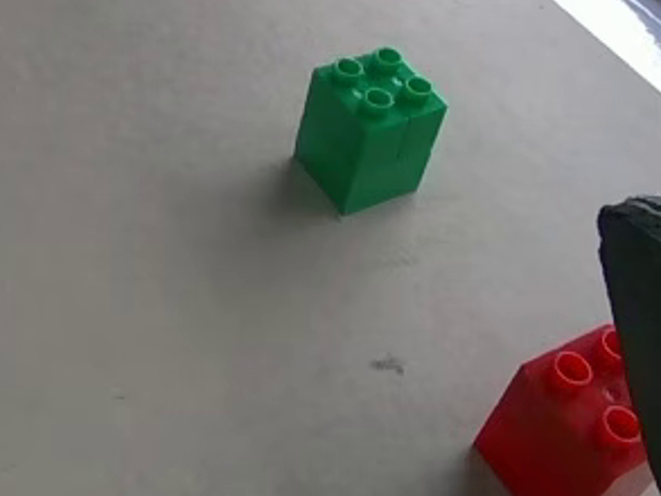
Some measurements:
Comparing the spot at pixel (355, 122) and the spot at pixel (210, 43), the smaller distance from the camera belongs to the spot at pixel (355, 122).
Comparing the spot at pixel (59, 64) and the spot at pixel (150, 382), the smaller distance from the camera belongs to the spot at pixel (150, 382).
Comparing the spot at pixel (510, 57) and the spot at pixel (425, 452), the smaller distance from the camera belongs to the spot at pixel (425, 452).
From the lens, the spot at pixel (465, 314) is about 25.7 cm away.
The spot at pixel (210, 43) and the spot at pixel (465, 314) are 13.3 cm apart.
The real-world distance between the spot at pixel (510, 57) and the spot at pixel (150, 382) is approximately 19.5 cm.
